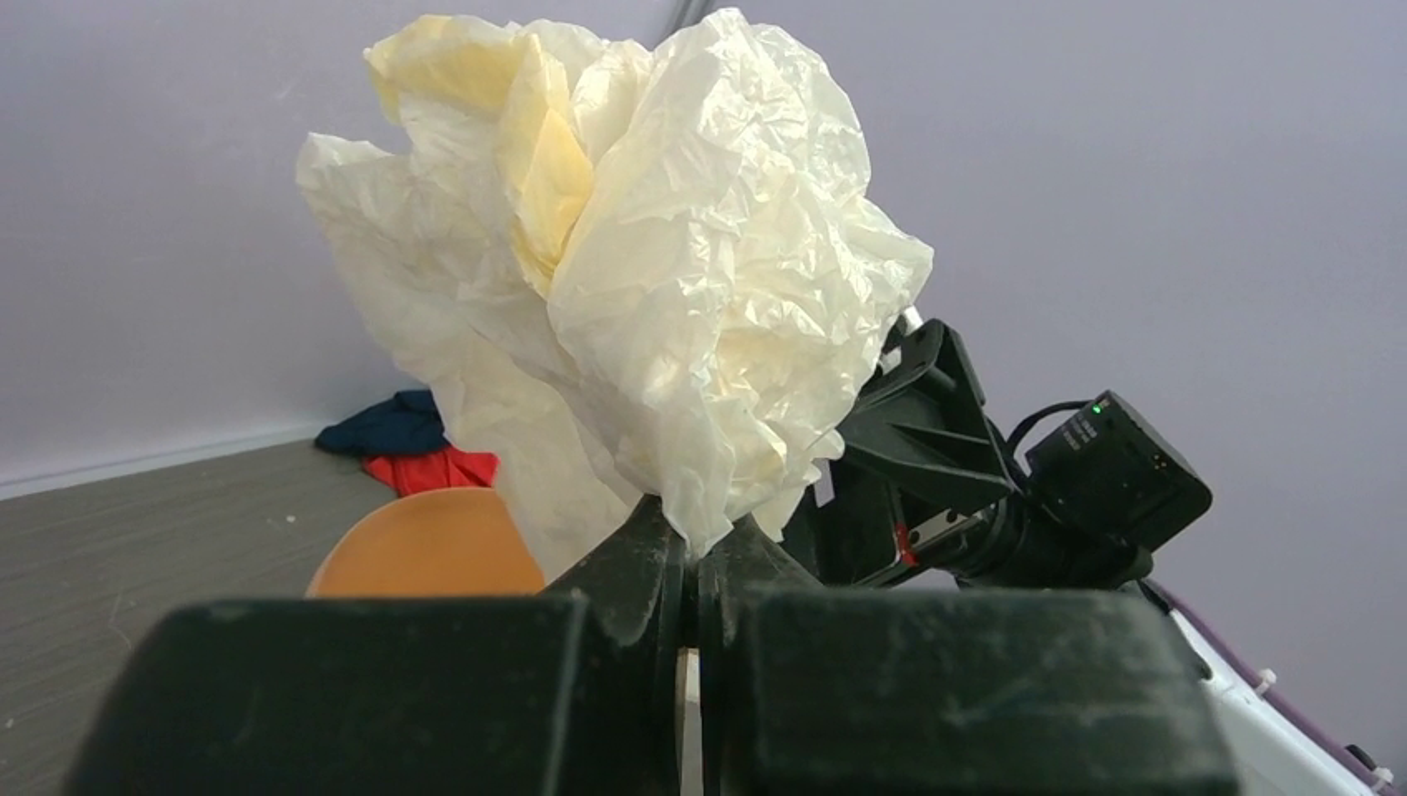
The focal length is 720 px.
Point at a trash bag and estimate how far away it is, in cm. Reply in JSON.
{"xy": [628, 266], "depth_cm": 10.6}
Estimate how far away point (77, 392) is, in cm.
62.1
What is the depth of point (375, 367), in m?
0.86
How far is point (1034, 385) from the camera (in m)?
0.72
